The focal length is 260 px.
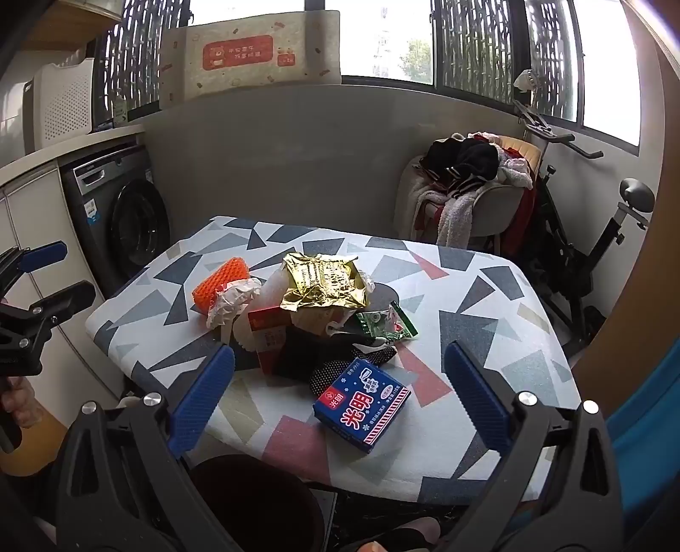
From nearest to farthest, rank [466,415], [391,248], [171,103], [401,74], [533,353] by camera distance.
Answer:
[466,415]
[533,353]
[391,248]
[171,103]
[401,74]

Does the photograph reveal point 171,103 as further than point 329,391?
Yes

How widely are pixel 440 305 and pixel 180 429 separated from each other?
1.520 feet

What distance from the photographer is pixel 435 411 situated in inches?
11.09

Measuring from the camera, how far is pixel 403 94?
42.99 inches

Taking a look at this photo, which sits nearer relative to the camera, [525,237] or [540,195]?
[540,195]

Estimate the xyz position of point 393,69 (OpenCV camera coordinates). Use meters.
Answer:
(0.310, -1.172, 1.158)

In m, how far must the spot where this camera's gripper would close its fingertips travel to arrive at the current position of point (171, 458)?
0.10

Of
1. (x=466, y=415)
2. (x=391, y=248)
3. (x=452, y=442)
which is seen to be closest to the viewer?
(x=452, y=442)

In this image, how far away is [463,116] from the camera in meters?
1.18

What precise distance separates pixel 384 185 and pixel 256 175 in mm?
678

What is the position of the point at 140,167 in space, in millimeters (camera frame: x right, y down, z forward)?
(-949, -501, 902)

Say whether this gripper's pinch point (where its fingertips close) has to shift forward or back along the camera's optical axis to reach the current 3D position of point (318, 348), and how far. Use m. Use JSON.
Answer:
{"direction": "forward", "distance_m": 0.193}

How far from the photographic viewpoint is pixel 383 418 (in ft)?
0.80

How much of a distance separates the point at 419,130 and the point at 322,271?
47.53 inches

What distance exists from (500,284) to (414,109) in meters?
1.08

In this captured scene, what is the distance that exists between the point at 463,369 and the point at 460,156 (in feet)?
3.88

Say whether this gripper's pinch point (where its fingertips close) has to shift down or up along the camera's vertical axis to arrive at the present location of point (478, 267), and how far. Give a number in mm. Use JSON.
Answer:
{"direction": "up", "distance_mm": 48}

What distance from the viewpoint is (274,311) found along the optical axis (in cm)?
33.0

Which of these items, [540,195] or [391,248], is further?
[540,195]

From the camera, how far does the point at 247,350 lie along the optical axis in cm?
34.6

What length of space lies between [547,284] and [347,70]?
1.62m

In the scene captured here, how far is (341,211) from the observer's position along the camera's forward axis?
1402 mm

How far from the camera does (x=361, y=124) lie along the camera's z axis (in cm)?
115.5

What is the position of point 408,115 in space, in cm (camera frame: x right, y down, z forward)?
(35.7, -81.7, 115.8)

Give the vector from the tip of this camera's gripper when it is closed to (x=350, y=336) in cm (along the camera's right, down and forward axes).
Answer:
(1.2, 4.8, 21.0)

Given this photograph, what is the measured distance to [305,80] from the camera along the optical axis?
107.7 cm
